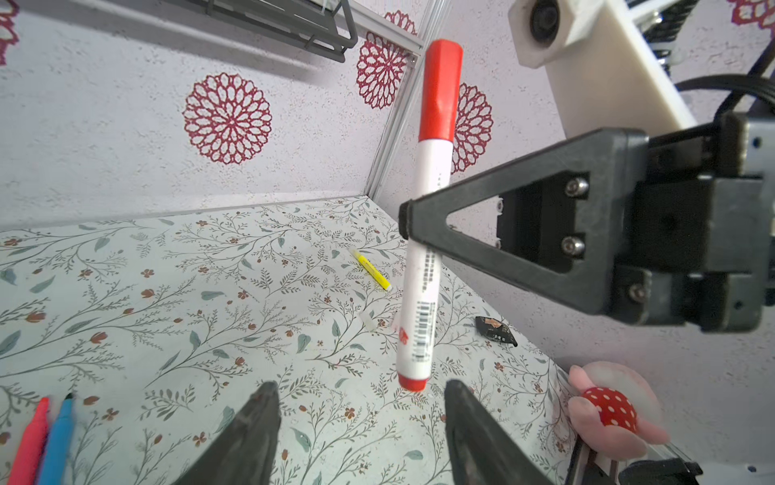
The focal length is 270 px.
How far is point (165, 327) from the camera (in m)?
0.365
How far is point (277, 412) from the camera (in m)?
0.094
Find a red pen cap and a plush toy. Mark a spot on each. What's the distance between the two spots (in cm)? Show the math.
Red pen cap: pixel (440, 92), depth ≈ 11.7 cm
Plush toy: pixel (608, 407), depth ≈ 43.4 cm
Gap in the image plane ≈ 47.3 cm
Depth gap = 43.4 − 11.7 = 31.7 cm
Distance = √(gap in the image plane² + depth gap²) = √(47.3² + 31.7²) = 56.9 cm
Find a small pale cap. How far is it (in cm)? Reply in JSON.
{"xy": [368, 321], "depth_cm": 48.3}
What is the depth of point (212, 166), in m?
0.578
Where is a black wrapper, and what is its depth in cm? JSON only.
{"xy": [497, 332], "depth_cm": 55.2}
